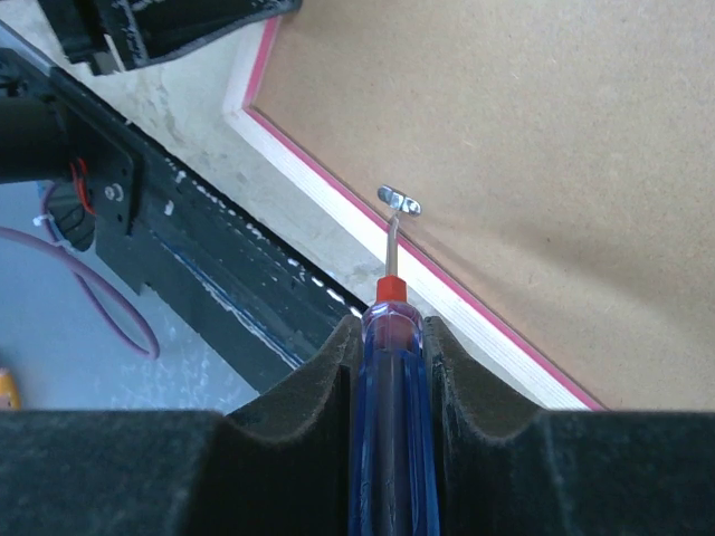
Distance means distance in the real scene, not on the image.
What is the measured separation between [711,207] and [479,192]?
0.278 feet

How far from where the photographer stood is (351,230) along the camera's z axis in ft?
0.806

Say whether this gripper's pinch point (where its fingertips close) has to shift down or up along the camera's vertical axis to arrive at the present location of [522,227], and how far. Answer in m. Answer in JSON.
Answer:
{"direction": "up", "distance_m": 0.035}

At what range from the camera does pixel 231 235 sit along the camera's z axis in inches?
12.86

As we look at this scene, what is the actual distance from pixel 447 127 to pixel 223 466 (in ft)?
0.622

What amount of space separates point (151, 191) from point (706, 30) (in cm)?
34.3

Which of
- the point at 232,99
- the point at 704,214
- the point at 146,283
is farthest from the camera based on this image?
the point at 146,283

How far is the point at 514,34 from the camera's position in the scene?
0.585 ft

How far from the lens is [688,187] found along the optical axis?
0.156 m

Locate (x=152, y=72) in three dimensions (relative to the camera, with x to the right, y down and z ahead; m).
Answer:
(-0.135, -0.130, 0.335)

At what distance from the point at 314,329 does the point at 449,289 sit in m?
0.109

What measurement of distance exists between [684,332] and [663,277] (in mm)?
22

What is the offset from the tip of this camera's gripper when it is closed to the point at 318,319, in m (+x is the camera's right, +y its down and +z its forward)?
(-0.034, 0.014, 0.147)

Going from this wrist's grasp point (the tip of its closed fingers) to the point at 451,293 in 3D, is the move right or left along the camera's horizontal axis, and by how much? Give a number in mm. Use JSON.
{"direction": "right", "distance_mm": 32}

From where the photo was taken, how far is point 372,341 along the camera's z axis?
13.3cm

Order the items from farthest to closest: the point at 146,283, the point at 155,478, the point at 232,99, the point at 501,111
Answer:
the point at 146,283, the point at 232,99, the point at 501,111, the point at 155,478

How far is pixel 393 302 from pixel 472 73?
10.4 centimetres

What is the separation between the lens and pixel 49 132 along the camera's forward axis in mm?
379

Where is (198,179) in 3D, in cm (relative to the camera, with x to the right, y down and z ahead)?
(-10.7, -6.0, 33.9)

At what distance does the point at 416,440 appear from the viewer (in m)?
0.105

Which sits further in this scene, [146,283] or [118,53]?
[146,283]

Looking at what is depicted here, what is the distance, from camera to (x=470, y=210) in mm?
208

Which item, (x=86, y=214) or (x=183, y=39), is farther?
(x=86, y=214)

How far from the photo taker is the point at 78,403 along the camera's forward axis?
558mm

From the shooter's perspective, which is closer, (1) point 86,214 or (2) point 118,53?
(2) point 118,53

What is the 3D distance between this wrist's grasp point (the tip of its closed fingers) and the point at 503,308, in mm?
83

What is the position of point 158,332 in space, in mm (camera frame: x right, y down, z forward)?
(-163, 53, 412)
